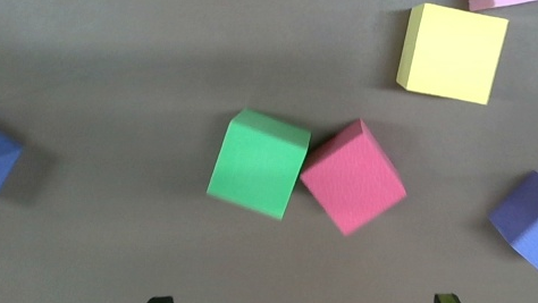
Suppose a light puff of air blows the yellow foam cube @ (x=451, y=52) slightly toward the camera's right. Do the yellow foam cube @ (x=451, y=52) and the green block @ (x=265, y=149) end up closer together or further apart?
a: further apart b: closer together
a: further apart

Does the yellow foam cube @ (x=451, y=52) fall inside the right half of the frame?
a: yes b: no
a: yes

